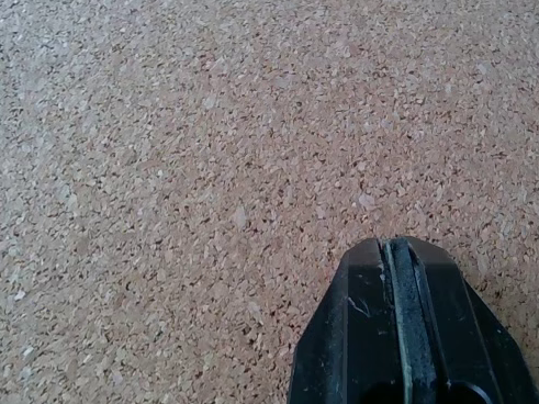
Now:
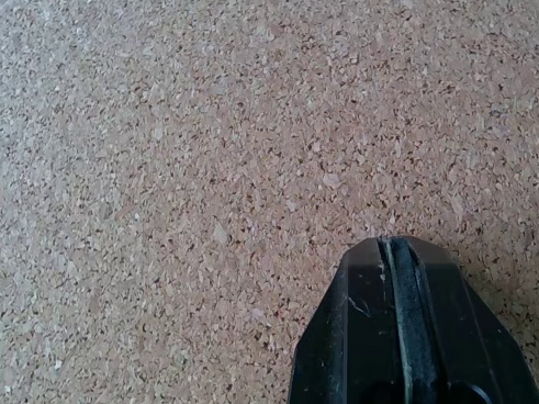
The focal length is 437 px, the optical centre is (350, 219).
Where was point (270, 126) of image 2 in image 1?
[322, 133]
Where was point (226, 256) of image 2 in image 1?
[239, 240]
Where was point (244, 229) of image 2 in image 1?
[265, 220]
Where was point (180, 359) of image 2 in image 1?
[155, 330]
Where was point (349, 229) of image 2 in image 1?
hidden
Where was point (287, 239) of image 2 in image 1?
[306, 243]
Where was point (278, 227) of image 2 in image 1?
[300, 229]
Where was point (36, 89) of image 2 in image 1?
[102, 24]
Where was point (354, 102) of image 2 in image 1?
[408, 137]
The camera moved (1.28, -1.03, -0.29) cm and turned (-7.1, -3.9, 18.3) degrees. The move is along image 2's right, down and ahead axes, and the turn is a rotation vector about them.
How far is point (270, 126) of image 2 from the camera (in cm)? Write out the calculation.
Match in image 1: (322, 133)
Lens distortion: small
Without the rotation = (322, 133) rotated by (7.1, 3.9, -18.3) degrees = (316, 85)
Disparity in x = 316 - 270 = 46 px
Pixels from centre = 316 - 350 = -34 px
Depth = (focal length · move right - pixels from centre · move ahead) / disparity = (437 · 1.28 - (-34) · (-0.29)) / 46 = (559.36 - 9.86) / 46 = 549.5 / 46 = 11.9 cm
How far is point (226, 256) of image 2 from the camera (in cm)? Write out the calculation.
Match in image 1: (239, 240)
Lens distortion: small
Without the rotation = (239, 240) rotated by (7.1, 3.9, -18.3) degrees = (273, 215)
Disparity in x = 273 - 226 = 47 px
Pixels from centre = 273 - 350 = -77 px
Depth = (focal length · move right - pixels from centre · move ahead) / disparity = (437 · 1.28 - (-77) · (-0.29)) / 47 = (559.36 - 22.33) / 47 = 537.03 / 47 = 11.4 cm
